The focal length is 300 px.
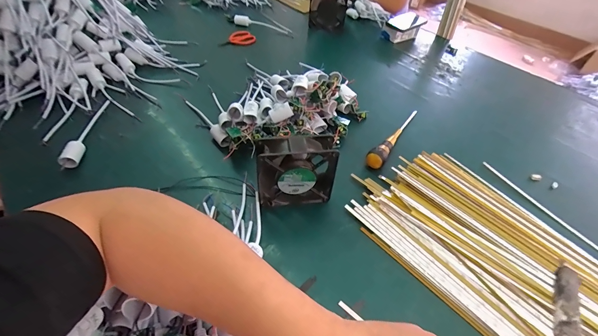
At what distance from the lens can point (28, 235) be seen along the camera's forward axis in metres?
0.206

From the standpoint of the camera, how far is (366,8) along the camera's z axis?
43.81 inches

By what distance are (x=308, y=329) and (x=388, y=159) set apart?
0.446 meters

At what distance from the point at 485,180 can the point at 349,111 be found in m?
0.311

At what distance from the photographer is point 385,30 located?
1009mm

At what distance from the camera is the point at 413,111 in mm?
735

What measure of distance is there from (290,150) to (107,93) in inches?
21.40

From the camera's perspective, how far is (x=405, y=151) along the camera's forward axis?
0.620 m

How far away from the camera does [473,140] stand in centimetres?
66.2

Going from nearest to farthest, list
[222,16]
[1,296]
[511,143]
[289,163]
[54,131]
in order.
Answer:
[1,296] < [289,163] < [54,131] < [511,143] < [222,16]

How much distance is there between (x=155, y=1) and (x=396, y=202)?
1.077m

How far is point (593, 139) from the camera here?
27.79 inches

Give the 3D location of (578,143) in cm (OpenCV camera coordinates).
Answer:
(63.1, -5.5, 68.4)

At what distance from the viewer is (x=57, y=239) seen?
216 millimetres

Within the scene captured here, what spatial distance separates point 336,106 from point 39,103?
61.3 cm

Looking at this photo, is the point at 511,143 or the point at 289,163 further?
the point at 511,143

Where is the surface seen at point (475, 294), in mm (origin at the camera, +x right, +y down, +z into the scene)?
(237, 170, 406)

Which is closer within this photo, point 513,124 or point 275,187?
point 275,187

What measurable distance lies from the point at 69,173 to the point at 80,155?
38 millimetres

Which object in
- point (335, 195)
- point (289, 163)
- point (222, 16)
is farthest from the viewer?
point (222, 16)

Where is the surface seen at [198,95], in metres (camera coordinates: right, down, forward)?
(-0.243, -0.175, 0.736)

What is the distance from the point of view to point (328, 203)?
514mm

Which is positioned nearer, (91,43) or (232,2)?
(91,43)
